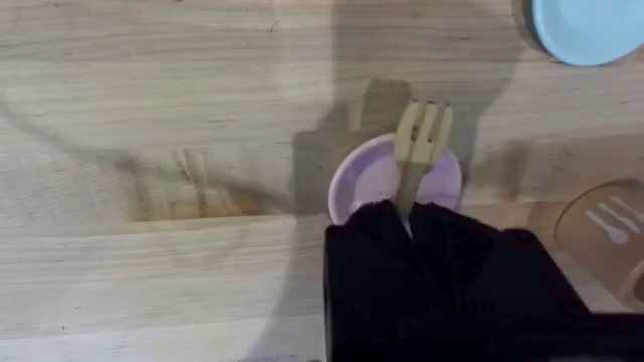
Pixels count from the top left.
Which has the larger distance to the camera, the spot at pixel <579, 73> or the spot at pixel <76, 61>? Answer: spot at pixel <579, 73>
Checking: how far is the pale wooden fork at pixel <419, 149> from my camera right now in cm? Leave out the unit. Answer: 19.4
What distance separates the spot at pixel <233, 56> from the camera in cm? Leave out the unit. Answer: 17.6
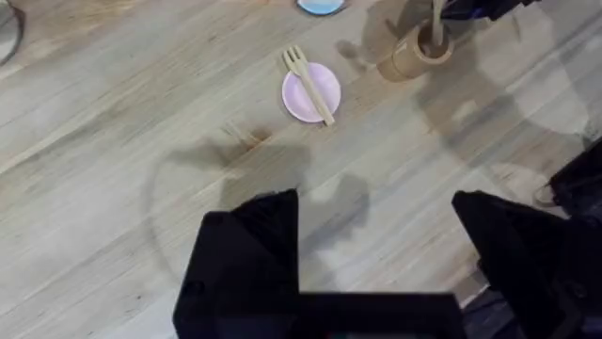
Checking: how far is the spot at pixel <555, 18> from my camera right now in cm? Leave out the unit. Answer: 53.1
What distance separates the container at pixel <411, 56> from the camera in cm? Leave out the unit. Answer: 44.1
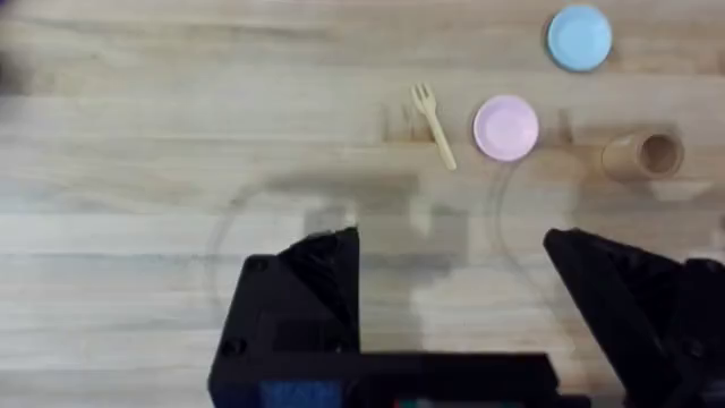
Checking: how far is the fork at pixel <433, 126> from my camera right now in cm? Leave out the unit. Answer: 50.0
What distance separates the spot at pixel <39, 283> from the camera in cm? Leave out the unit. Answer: 47.7
